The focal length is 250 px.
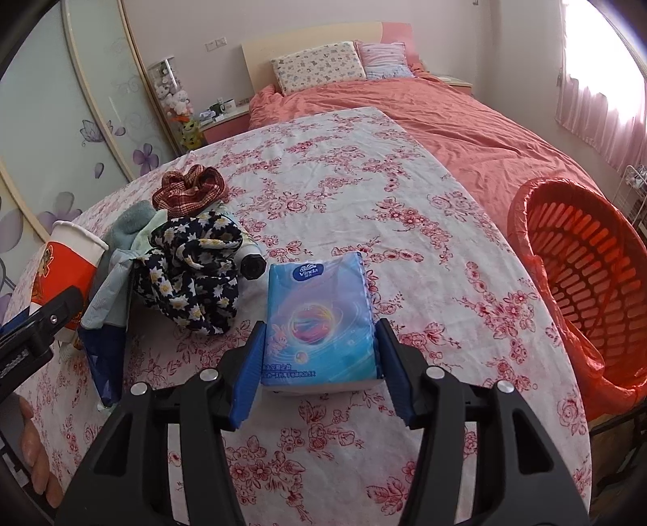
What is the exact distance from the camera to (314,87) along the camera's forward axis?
153.2 centimetres

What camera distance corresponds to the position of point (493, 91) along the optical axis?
6.090 ft

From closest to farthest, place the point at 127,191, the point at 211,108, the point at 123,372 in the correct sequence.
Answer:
the point at 123,372
the point at 127,191
the point at 211,108

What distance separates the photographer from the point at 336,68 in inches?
58.93

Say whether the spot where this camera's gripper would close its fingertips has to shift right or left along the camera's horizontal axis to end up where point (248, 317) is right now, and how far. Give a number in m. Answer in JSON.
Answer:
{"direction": "left", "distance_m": 0.047}

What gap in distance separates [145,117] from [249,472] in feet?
7.721

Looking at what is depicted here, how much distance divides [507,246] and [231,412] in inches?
7.61

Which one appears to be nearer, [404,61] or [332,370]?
[332,370]

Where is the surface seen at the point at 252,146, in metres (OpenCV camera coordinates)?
(-0.100, -0.167, 0.320)

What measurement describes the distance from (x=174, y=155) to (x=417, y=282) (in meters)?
2.524

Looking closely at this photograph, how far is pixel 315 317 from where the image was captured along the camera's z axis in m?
0.114

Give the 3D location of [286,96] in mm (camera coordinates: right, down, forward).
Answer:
(-254, -1183, 1476)

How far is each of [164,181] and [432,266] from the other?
0.964ft

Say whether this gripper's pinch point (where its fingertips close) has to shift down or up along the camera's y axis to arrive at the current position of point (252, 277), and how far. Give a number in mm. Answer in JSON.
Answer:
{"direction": "up", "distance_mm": 28}

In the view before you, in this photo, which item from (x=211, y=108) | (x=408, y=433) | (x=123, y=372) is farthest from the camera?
(x=211, y=108)

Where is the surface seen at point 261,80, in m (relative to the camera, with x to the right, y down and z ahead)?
(-0.502, -1.506, 1.609)

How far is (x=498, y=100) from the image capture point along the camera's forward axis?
1.856 meters

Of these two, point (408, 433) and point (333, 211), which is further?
point (333, 211)

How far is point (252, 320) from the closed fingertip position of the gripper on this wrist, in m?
0.047

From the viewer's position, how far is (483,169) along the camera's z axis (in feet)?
2.012

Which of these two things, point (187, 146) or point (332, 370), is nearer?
point (332, 370)

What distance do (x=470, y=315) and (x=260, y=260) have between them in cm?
13.3

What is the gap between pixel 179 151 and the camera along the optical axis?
196.5 cm

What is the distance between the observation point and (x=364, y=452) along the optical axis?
91 millimetres

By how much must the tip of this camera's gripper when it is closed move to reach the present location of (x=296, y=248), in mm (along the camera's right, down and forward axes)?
(-19, -48, 49)

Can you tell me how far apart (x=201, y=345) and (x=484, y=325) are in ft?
0.562

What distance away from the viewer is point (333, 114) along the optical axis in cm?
35.9
